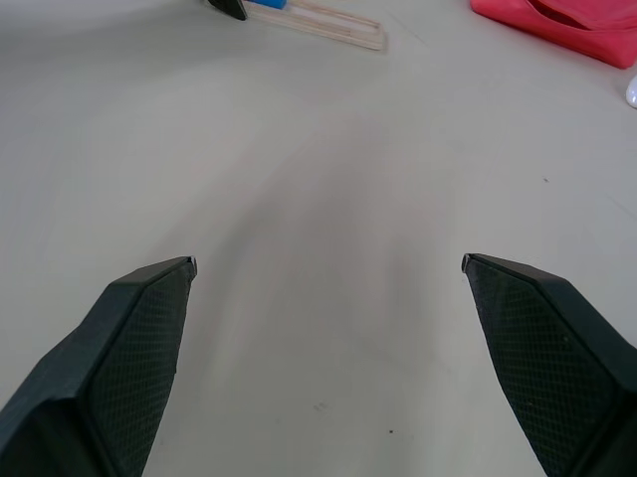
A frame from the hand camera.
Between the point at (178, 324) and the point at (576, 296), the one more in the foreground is the point at (576, 296).
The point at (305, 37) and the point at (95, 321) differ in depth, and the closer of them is the point at (95, 321).
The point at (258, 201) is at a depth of 0.198 m.
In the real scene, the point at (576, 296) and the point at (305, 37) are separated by 0.322 m, point to point.
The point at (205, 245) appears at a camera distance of 0.175 m.
